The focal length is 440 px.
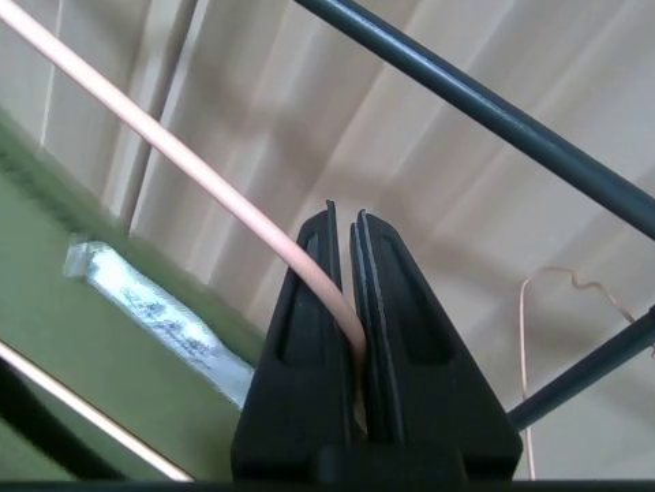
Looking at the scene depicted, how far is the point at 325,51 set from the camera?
51.3 centimetres

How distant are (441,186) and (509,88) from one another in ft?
0.451

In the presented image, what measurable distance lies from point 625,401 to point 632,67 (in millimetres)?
492

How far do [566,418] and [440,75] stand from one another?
0.669 m

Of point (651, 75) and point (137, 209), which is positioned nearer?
point (651, 75)

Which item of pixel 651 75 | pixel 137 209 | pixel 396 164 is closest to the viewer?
pixel 651 75

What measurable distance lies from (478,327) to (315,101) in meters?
0.408

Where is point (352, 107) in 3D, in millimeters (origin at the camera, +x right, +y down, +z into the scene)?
(32, -170, 543)

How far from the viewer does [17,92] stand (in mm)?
684

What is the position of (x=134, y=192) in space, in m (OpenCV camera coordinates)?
(-0.318, -0.089, 0.722)

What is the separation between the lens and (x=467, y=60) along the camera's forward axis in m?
0.477

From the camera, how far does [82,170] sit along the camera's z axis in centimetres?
73.7

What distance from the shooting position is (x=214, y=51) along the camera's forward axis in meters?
0.548

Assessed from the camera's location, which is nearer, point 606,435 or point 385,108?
point 385,108

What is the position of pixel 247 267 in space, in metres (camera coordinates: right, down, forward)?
(-0.132, 0.036, 0.740)

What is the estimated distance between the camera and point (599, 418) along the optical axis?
70.2 centimetres

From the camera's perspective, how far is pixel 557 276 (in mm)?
594

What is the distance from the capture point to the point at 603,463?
749 millimetres

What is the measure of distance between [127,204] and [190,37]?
33.0 centimetres

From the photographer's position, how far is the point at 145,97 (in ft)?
2.008

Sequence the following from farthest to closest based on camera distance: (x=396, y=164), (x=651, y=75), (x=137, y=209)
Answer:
(x=137, y=209) → (x=396, y=164) → (x=651, y=75)

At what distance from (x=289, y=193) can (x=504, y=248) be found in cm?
30.2
